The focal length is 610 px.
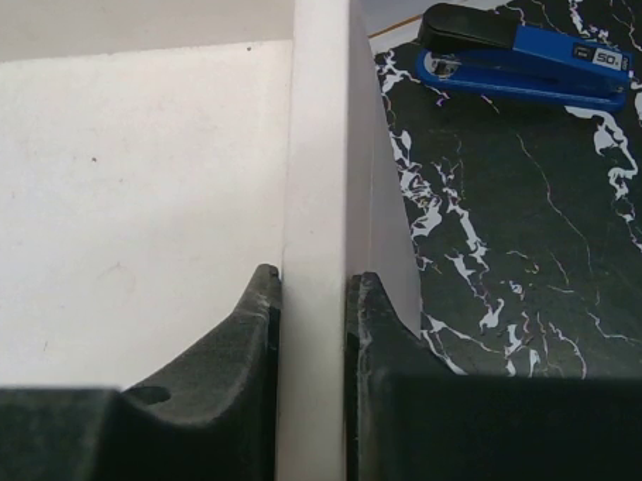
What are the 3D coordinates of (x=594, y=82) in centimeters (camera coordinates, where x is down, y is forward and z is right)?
(-11.0, 41.0, 19.1)

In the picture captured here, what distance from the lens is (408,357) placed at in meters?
0.090

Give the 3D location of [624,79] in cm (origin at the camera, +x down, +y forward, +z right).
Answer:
(-11.0, 40.1, 20.8)

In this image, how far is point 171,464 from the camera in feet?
0.159

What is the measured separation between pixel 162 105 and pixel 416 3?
35.2 cm

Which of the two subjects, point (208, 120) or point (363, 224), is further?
point (208, 120)

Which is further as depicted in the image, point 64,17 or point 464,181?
point 464,181

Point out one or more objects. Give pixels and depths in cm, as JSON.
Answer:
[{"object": "blue stapler", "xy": [524, 58], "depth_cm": 41.1}]

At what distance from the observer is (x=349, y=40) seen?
5.72 inches

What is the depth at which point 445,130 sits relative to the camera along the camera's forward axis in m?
0.447

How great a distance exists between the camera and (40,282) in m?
0.183

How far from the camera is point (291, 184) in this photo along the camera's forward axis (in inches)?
5.32

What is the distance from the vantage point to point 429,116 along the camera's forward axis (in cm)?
45.4

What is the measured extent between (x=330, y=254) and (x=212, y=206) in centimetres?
6.1

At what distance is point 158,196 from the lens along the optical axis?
18.3 cm

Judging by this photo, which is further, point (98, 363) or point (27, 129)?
point (27, 129)

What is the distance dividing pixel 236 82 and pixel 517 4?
371 millimetres

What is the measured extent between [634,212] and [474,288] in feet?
0.392
